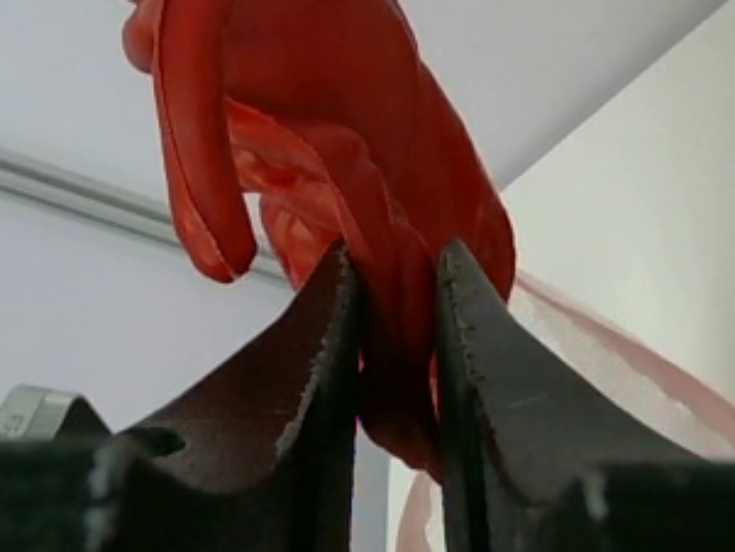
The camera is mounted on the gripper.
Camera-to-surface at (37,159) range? ~34.9 in
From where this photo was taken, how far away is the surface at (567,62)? ~27.4 in
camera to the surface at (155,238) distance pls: ~36.1 in
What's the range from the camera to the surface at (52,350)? ~32.6 in
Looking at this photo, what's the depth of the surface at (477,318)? ~4.6 in
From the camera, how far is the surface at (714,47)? ~25.3 in
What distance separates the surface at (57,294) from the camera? ~33.6 in
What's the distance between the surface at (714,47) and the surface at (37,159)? ~24.0 in
